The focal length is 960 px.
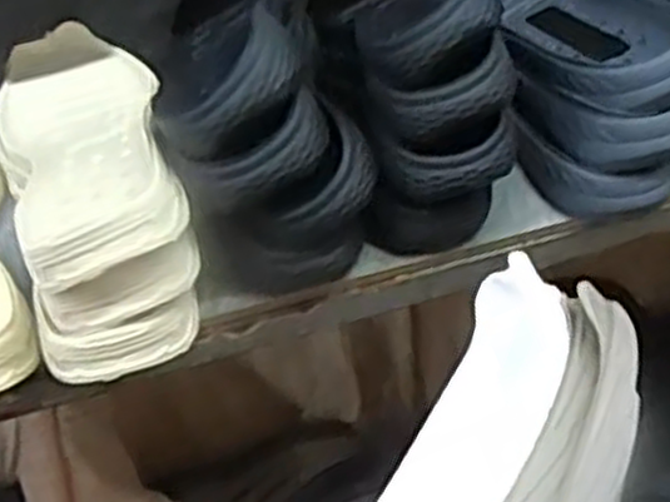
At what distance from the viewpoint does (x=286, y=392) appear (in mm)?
1436

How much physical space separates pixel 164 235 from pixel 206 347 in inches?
4.55

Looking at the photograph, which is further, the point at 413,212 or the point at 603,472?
the point at 413,212

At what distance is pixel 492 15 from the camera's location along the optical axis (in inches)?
21.39

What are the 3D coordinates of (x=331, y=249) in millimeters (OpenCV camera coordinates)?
(-2, -1, 586)

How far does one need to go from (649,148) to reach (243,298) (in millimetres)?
274

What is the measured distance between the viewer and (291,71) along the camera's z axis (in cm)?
53.5

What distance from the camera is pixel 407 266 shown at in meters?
0.633

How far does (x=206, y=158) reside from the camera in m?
0.541

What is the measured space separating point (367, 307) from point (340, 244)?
7.7cm

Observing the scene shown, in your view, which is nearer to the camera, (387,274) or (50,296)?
(50,296)

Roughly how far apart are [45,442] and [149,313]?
0.887 metres

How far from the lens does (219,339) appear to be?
62.3 cm

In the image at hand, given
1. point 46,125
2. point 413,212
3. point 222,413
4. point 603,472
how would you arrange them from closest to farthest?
point 603,472 → point 413,212 → point 46,125 → point 222,413

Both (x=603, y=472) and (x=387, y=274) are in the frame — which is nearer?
(x=603, y=472)

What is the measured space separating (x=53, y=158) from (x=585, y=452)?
46.6 cm

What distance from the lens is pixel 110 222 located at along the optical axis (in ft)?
1.670

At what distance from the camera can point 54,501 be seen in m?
1.361

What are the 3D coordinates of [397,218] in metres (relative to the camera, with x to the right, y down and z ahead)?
(0.040, -0.021, 0.610)

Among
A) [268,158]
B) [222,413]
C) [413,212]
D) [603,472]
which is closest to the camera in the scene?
[603,472]

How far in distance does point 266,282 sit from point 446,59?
7.15 inches

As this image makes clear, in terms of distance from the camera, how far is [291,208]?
55.3 centimetres

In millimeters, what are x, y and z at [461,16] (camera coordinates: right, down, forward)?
(70, -131, 530)
